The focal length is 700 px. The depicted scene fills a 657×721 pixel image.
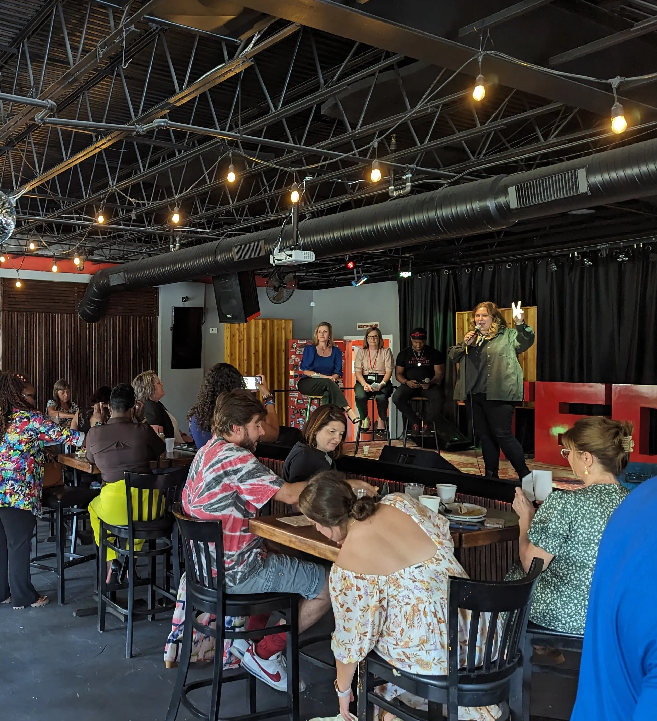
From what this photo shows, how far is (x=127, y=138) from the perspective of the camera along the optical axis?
5.58 metres

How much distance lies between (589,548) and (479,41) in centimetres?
254

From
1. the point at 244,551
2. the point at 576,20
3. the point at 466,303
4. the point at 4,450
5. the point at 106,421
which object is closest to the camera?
the point at 244,551

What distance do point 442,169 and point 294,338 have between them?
7828mm

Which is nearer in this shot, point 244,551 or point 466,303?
point 244,551

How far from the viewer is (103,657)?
3667mm

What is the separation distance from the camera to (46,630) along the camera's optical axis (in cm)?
405

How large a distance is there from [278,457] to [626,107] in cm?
351

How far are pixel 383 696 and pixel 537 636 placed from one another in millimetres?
570

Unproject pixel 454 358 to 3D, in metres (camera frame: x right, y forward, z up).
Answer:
(1.12, 6.23, 0.01)

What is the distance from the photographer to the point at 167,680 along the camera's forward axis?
3392mm

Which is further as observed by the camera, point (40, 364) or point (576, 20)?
point (40, 364)

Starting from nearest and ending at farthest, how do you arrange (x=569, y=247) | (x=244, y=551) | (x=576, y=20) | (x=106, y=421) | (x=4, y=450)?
(x=244, y=551)
(x=576, y=20)
(x=4, y=450)
(x=106, y=421)
(x=569, y=247)

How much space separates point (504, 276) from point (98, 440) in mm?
7515

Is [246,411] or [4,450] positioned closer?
[246,411]

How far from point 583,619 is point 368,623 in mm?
783

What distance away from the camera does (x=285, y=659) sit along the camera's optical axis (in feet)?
10.2

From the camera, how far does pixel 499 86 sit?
17.4 ft

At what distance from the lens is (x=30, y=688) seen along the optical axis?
3292 mm

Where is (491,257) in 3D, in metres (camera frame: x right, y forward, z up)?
(2.38, 10.25, 1.50)

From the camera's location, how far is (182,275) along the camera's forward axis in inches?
363

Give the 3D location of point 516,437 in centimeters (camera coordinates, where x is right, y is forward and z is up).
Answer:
(280, 1043, -114)

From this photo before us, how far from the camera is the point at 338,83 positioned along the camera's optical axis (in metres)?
4.73
